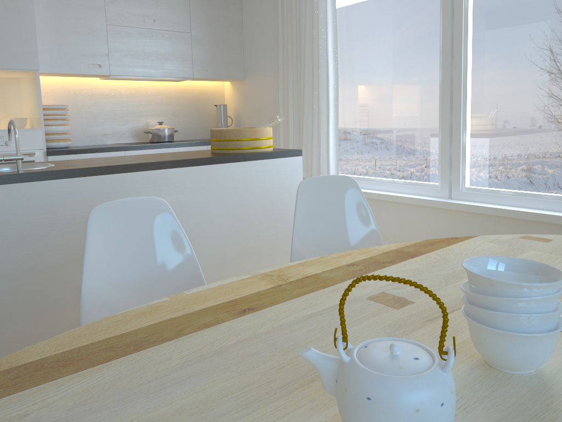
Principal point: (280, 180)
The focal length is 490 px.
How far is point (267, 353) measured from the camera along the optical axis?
2.79ft

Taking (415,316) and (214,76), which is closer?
(415,316)

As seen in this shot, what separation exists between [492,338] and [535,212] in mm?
2417

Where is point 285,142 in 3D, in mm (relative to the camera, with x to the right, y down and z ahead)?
(38, -349, 4502)

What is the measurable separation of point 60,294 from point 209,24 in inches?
130

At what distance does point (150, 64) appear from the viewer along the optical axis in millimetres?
4352

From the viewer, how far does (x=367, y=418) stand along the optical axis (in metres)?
0.56

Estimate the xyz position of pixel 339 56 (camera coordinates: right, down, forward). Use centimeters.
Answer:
(49, -104, 410)

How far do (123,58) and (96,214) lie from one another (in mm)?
3076

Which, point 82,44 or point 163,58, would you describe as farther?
point 163,58

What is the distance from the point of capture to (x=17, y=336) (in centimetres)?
199

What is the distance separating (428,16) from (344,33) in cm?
80

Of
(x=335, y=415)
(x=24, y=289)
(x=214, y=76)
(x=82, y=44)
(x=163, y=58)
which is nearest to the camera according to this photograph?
(x=335, y=415)

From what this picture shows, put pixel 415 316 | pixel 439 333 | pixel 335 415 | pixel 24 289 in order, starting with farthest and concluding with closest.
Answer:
pixel 24 289 → pixel 415 316 → pixel 439 333 → pixel 335 415

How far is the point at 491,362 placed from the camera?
0.77 meters

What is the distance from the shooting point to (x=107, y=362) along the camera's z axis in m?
0.84

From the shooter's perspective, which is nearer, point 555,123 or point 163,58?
point 555,123

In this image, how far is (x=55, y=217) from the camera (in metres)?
2.05

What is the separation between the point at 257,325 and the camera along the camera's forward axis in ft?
3.17

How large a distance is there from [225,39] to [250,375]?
14.5 ft

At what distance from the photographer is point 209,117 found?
5.23 metres

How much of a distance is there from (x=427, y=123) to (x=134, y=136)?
2757 millimetres

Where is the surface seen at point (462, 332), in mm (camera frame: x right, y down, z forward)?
(340, 284, 911)
